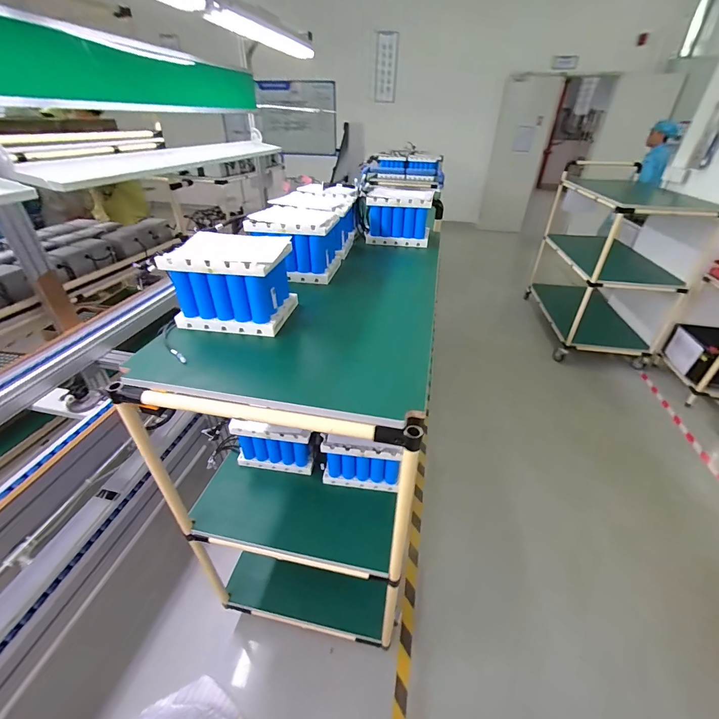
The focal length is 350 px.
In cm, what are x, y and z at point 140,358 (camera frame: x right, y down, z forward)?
(-43.5, -0.2, 69.3)

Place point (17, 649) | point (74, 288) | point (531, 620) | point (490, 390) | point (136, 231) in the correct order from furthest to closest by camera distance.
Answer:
1. point (490, 390)
2. point (136, 231)
3. point (74, 288)
4. point (531, 620)
5. point (17, 649)

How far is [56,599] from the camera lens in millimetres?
927

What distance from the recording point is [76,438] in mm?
958

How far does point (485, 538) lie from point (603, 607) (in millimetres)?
411

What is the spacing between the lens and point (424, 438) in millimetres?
1978

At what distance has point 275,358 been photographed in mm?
764

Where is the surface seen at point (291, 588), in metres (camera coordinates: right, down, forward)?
(-0.227, 0.770, 1.175)

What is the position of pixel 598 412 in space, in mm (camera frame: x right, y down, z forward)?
(1494, 330, 2180)

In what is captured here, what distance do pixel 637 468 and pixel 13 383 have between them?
105.45 inches

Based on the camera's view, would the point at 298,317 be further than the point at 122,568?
No

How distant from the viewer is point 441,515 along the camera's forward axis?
152.0cm

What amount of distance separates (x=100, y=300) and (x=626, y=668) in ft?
9.13

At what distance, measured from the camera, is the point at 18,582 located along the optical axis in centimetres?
100.3

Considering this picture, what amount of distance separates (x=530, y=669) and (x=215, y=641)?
106.1cm

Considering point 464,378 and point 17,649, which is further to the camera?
point 464,378

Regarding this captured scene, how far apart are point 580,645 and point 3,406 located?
194.0 cm

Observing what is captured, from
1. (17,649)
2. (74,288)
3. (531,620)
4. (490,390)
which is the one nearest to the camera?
(17,649)

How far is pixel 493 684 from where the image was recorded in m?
1.15

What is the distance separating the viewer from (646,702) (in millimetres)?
1003

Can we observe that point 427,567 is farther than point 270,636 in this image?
Yes

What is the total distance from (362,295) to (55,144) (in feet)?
5.66

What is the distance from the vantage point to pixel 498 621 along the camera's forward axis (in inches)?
49.38
